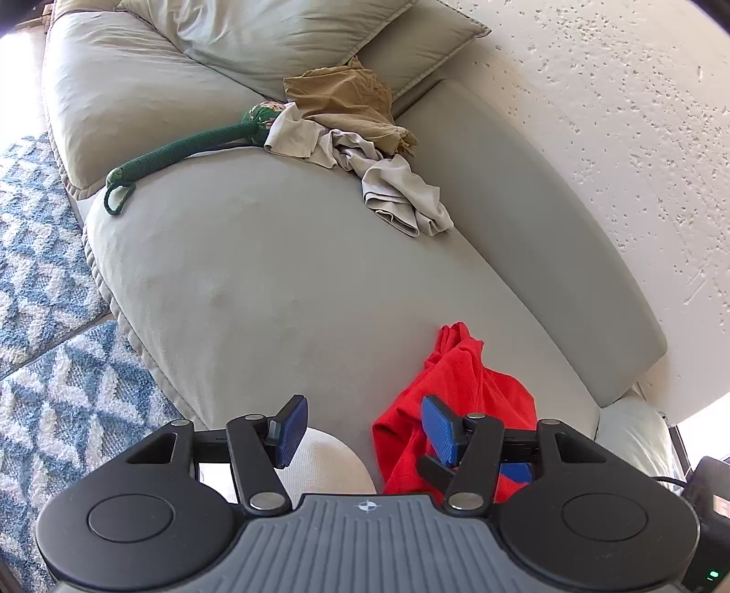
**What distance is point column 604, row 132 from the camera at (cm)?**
About 58.1 centimetres

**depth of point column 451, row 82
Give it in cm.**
About 65.9 centimetres

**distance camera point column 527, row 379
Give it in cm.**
About 51.4 centimetres

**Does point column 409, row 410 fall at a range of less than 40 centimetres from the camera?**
Yes

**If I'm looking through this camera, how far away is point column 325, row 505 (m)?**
About 0.059 metres

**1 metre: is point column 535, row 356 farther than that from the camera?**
No

